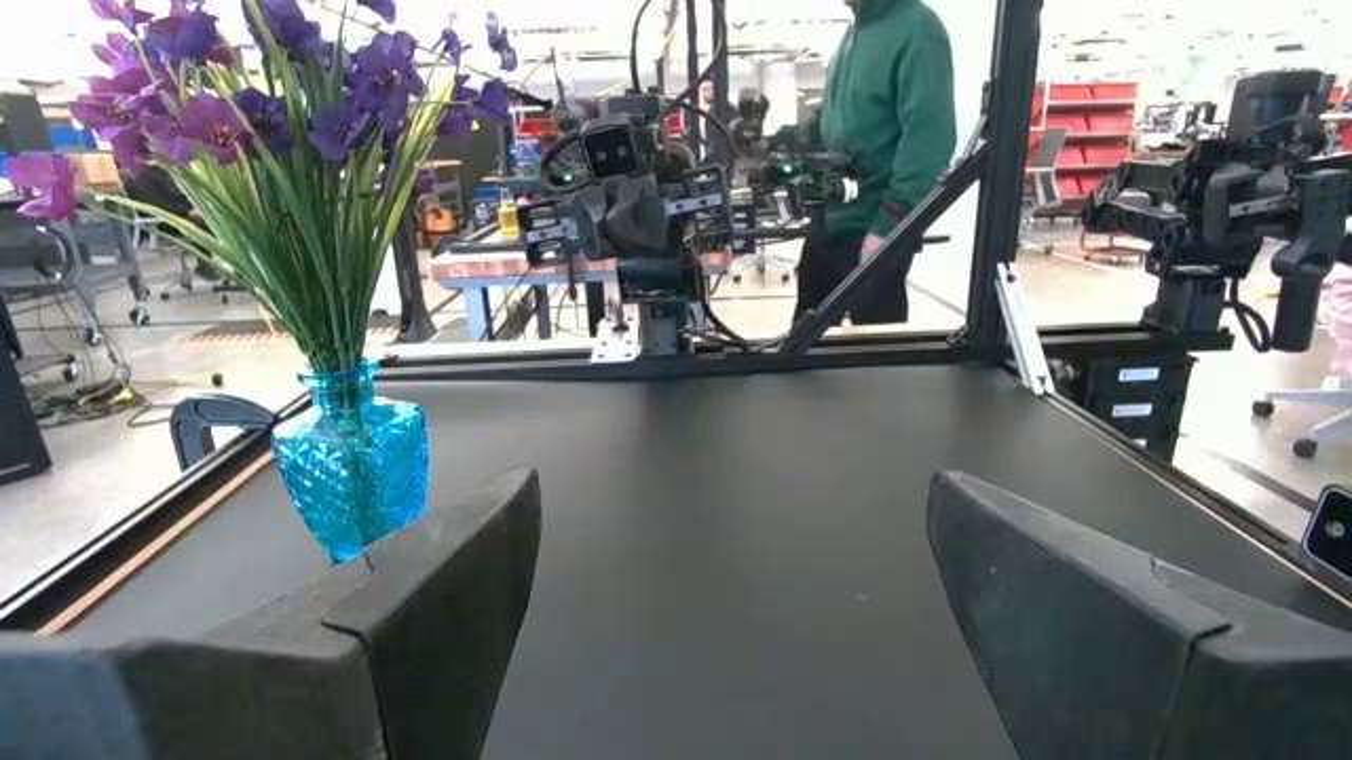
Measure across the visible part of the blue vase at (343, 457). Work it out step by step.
True span ~ 9.2 cm
Opposite edges: (290, 490), (421, 409)
Apparent span = sqrt((421 - 290)**2 + (490 - 409)**2) = 154 px
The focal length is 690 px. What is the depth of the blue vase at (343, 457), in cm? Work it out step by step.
Distance from the camera = focal length * true span / apparent span = 690 * 9.2 / 154 = 41.2 cm
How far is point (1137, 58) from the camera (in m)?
4.295
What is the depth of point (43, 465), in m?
2.749
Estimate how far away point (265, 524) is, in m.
0.488
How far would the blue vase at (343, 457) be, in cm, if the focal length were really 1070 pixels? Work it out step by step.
Distance from the camera = focal length * true span / apparent span = 1070 * 9.2 / 154 = 63.9 cm
